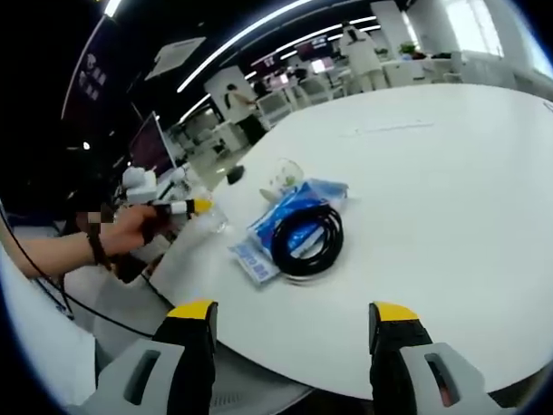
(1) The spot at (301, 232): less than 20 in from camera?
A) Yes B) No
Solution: A
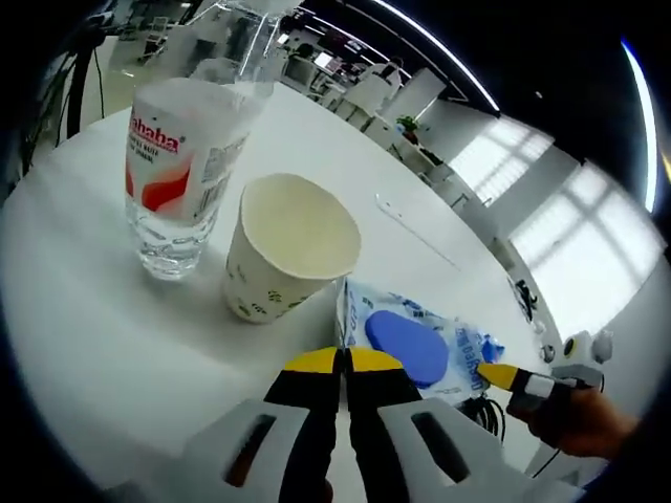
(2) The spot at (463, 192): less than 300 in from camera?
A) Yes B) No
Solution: A
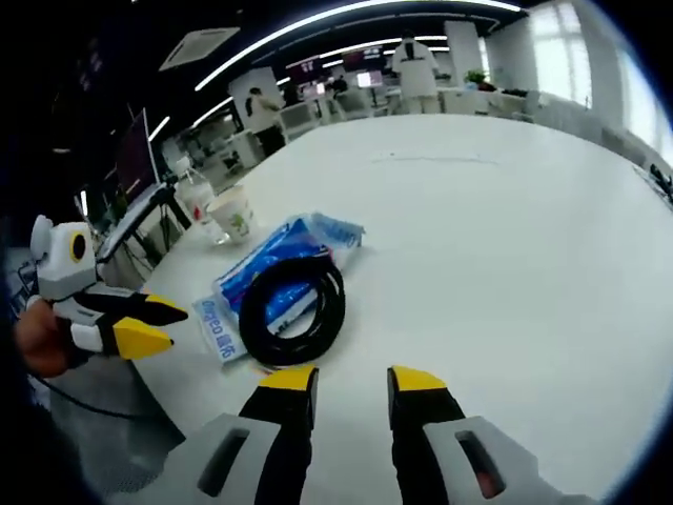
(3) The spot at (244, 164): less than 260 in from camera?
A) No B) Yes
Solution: B
